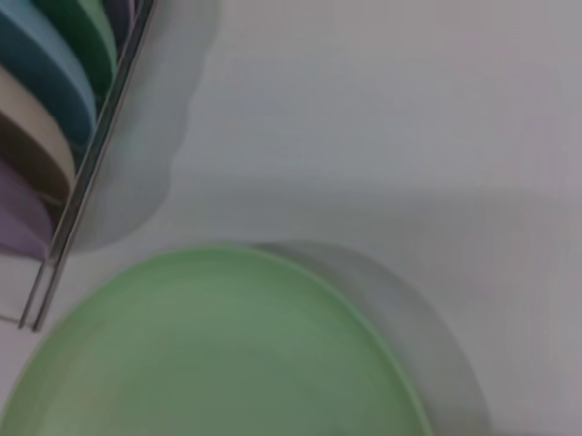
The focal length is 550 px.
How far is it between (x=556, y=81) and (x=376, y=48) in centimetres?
9.4

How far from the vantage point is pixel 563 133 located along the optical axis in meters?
0.238

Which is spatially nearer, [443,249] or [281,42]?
[443,249]

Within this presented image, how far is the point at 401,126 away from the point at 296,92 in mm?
70

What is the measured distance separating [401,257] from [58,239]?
0.703 feet

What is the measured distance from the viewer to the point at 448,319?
22.9 centimetres

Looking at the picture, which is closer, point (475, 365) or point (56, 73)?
point (475, 365)

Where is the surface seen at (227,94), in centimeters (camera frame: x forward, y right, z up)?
(33.4, -4.2, 7.5)

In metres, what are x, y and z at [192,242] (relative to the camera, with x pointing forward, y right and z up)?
(0.302, -0.057, -0.013)

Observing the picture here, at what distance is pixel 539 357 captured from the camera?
0.210 meters

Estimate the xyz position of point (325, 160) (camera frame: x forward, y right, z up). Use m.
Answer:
(0.285, 0.014, 0.031)

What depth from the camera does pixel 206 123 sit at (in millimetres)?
331

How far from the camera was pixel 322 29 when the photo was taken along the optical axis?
0.321 m

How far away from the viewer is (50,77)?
0.286m

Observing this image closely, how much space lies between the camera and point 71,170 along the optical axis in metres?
0.305

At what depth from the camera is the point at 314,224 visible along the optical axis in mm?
273

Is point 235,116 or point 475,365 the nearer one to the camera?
point 475,365

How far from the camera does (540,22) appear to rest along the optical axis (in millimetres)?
263

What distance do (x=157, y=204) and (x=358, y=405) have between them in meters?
0.167

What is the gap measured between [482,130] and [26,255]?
26.0 centimetres

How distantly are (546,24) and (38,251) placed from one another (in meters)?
0.286
